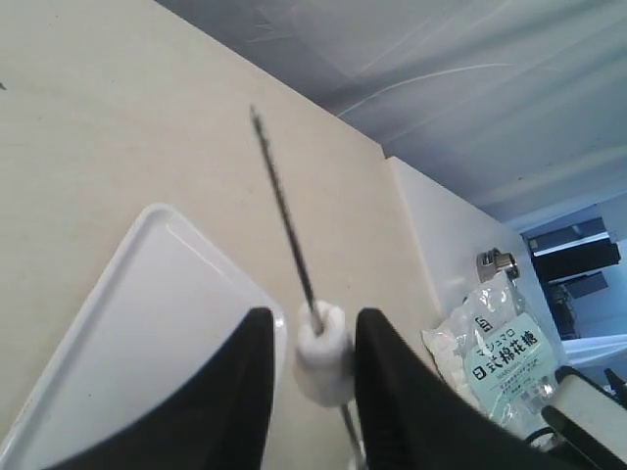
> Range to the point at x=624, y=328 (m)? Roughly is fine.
4.87 meters
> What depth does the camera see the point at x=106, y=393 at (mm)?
315 millimeters
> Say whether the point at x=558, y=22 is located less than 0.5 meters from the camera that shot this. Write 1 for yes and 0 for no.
0
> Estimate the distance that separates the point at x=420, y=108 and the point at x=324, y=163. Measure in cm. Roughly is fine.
40 centimeters
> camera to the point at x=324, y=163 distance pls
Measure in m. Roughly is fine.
0.75 meters
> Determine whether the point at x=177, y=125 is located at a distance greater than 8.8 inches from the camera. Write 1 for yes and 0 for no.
1
